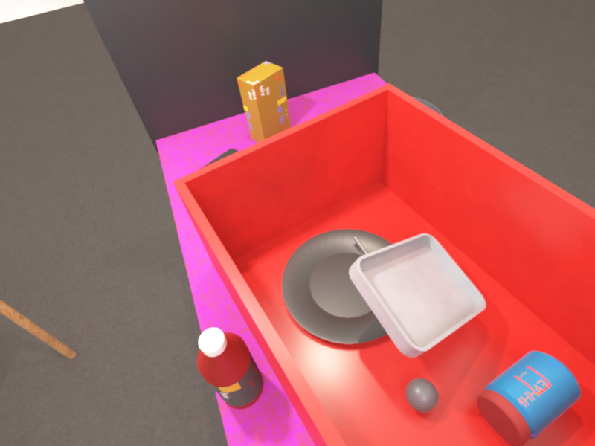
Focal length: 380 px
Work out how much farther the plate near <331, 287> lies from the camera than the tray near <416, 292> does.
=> approx. 12.3 cm
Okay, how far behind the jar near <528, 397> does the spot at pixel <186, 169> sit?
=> approx. 45.5 cm
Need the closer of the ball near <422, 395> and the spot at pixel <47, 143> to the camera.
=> the ball near <422, 395>
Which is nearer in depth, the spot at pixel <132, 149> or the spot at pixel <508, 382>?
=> the spot at pixel <508, 382>
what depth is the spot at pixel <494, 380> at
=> approx. 49.4 cm
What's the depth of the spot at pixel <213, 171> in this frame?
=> approx. 56.5 cm
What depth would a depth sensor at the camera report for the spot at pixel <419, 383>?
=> approx. 51.0 cm
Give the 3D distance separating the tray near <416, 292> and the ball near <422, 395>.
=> approx. 13.3 cm
